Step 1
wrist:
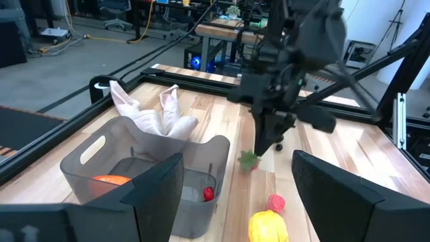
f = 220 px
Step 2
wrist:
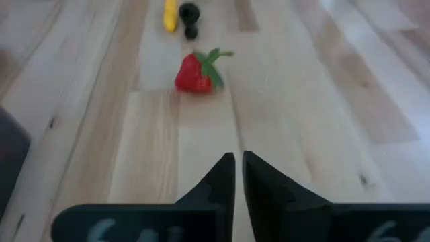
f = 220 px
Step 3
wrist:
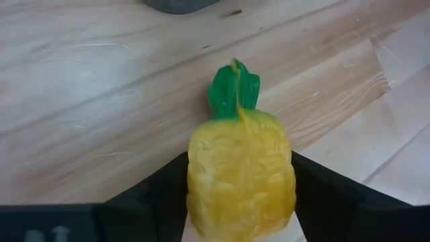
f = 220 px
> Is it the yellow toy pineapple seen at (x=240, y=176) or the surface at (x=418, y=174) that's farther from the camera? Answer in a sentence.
Checking the yellow toy pineapple seen at (x=240, y=176) against the surface at (x=418, y=174), the farther from the camera turns out to be the surface at (x=418, y=174).
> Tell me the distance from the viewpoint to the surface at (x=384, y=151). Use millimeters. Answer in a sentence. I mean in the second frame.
The range from the camera to the surface at (x=384, y=151) is 151 millimetres.
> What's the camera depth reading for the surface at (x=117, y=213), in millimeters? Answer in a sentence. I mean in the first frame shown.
The distance between the lens and the surface at (x=117, y=213) is 50 millimetres.
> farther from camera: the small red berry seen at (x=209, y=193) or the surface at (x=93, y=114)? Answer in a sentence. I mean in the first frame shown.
Out of the small red berry seen at (x=209, y=193) and the surface at (x=93, y=114), the one further from the camera is the surface at (x=93, y=114).
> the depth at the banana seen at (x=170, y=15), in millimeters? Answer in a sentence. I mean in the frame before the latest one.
The estimated depth of the banana seen at (x=170, y=15) from the camera is 249 millimetres.
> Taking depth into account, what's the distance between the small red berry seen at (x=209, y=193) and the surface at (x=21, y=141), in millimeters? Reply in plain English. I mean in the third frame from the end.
Straight-line distance, the small red berry seen at (x=209, y=193) to the surface at (x=21, y=141): 1872 millimetres.
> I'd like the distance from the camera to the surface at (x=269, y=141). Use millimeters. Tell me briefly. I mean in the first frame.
The surface at (x=269, y=141) is at a depth of 368 millimetres.
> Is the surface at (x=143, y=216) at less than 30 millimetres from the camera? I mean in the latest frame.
no
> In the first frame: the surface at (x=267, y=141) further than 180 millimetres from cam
yes
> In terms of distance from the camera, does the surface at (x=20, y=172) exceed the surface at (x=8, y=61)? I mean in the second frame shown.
no
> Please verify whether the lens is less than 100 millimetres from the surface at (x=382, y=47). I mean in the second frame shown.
no
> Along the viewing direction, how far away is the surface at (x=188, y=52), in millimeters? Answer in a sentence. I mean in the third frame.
By my estimate, the surface at (x=188, y=52) is 116 millimetres from the camera.
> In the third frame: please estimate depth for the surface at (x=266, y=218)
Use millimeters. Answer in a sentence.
The picture puts the surface at (x=266, y=218) at a depth of 79 millimetres.
